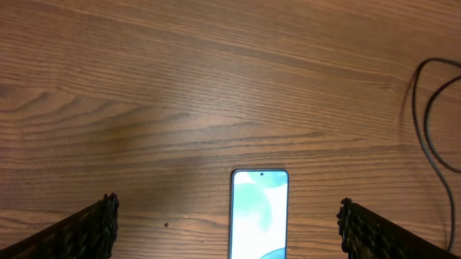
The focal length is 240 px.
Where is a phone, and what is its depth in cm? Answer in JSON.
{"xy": [260, 184], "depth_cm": 29.2}
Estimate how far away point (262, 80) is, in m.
0.302
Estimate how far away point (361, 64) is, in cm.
34.3
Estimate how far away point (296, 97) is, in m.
0.315
